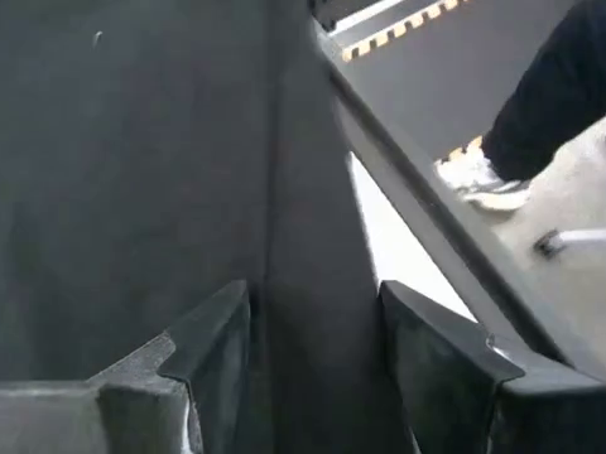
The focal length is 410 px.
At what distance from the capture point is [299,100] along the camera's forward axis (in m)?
0.134

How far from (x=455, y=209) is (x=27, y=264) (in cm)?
14.6

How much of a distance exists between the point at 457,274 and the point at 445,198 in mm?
22

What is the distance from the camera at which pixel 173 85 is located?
0.156 m

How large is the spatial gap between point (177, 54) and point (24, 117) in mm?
70

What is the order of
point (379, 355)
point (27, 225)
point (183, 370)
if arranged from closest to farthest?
point (183, 370) < point (379, 355) < point (27, 225)

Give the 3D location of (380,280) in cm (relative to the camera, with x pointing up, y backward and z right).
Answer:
(-1.5, -11.5, 2.1)

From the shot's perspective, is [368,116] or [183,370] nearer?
[183,370]

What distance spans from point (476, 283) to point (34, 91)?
0.185 m

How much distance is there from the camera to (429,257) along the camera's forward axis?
11.8 centimetres

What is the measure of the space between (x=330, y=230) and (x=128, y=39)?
0.410 ft

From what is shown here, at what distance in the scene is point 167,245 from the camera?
136 millimetres

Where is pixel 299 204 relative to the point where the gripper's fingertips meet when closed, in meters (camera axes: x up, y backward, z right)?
(0.027, -0.013, -0.004)

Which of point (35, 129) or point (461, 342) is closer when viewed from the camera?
point (461, 342)

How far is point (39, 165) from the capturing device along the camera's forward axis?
15.4 cm

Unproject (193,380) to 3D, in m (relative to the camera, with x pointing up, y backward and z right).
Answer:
(-0.023, -0.061, -0.017)

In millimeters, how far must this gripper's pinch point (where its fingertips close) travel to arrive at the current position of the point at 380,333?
19

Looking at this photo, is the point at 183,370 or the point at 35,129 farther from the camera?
the point at 35,129

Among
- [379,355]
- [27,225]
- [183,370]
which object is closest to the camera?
[183,370]

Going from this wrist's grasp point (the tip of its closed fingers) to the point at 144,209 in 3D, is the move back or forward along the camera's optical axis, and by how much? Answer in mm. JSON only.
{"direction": "forward", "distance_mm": 32}

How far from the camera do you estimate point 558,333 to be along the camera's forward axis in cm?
10.3

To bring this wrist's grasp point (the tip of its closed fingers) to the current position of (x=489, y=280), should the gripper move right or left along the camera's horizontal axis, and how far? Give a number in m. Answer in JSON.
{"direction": "right", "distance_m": 0.048}

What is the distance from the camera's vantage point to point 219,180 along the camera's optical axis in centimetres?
13.8

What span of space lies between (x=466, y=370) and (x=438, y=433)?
0.018m

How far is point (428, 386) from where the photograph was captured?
0.080 meters

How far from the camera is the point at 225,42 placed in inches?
6.10

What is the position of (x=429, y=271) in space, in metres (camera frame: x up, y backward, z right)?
(-0.013, -0.117, 0.035)
